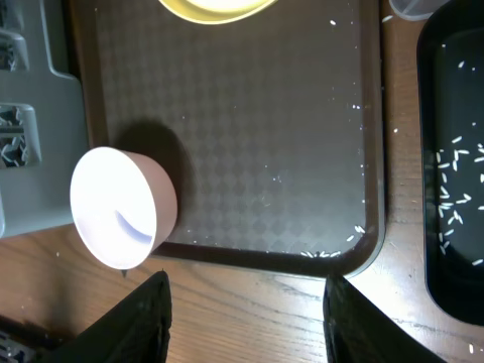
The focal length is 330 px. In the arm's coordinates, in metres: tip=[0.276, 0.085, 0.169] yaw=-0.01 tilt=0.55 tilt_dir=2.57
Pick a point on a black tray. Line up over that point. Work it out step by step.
Black tray: at (240, 99)
Where the gripper would land: (350, 197)
Gap right in the picture ≈ -0.095 m
Gap up in the picture ≈ 0.077 m
Picture right, in the arm's axes = (cos(yaw), sin(yaw)) = (cos(-0.01), sin(-0.01)) = (1.000, -0.010)
Picture up, in the arm's axes = (-sin(yaw), cos(yaw)) = (0.010, 1.000)
Move = gap right × picture right + gap up × picture up = -0.095 × (1.000, -0.010) + 0.077 × (0.010, 1.000) = (-0.094, 0.078) m
Target = tip + move = (0.276, 0.085) + (-0.094, 0.078) = (0.182, 0.163) m
Length of the move = √((-0.094)² + 0.078²) = 0.122 m
Lined up to begin with (within 0.02 m)? 0.122 ≥ 0.02, so no
